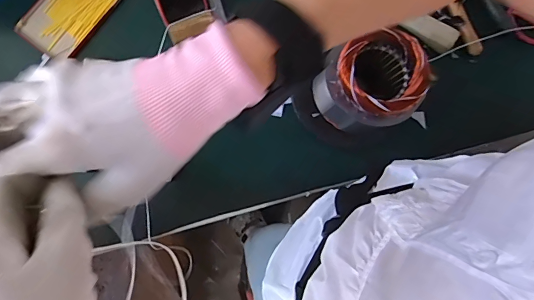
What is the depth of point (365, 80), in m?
0.551
